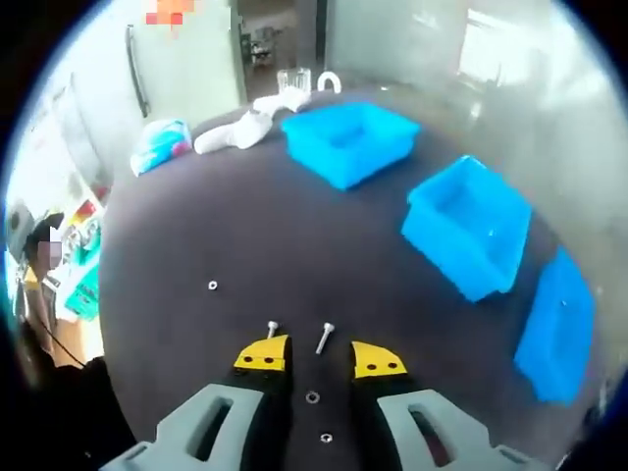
Depth reading at the spot at (492, 210), in inches? No need to be exact. Leave out the unit.
9

Which one is more in the foreground, the spot at (285, 130) or the spot at (149, 271)?
spot at (149, 271)

Camera distance of the spot at (238, 311), in inches? No need to be exact. Leave out the unit.
6

Let me know the depth of the spot at (287, 218). Give it in inches. No need to be exact. Leave out the unit.
8

How far does the camera sit from the spot at (193, 226), in inches? No need to be exact. Leave out the unit.
8

Compute the norm of the vector from the spot at (193, 226) to the spot at (238, 311). Give it in inches. No need to be exact. Leave out the unit.
5

Can you estimate how far the spot at (149, 271) is from the spot at (474, 351), in inches? No need to be exact. Leave out the unit.
13

